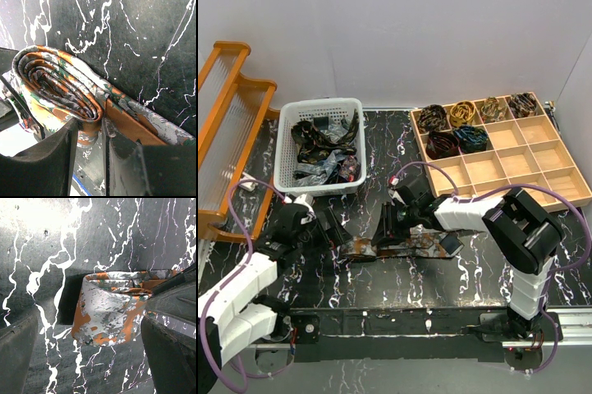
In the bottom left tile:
Q: is the coil at 109,308 further away than 31cm from cam
A: No
Q: Point 146,296 is further than point 122,297 by how much? Reply in plain English.
A: In this image, point 146,296 is behind point 122,297 by roughly 2.8cm.
Q: Does point 144,283 sit beyond the 10cm mark from the camera?
A: Yes
Q: Which is nearer to us in this shot, point 143,213 or point 50,246? Reply in plain English.
A: Of point 143,213 and point 50,246, the one in front from the camera's view is point 50,246.
Q: In this picture, how far from the camera is point 110,236? Reply in plain English.
A: Relative to the camera, point 110,236 sits at a depth of 18.9cm.
Q: Range to point 123,385? Reply in plain English.
A: Point 123,385 sits 28.9cm from the camera.
Q: What's the 3D distance the coil at 109,308 to point 122,297? Reply in plain English.
A: The 3D distance between the coil at 109,308 and point 122,297 comes to 1.5cm.
Q: how far is point 110,236 from point 123,385 in real life
Reply in plain English.
A: Between point 123,385 and point 110,236, the distance is 23.4cm.
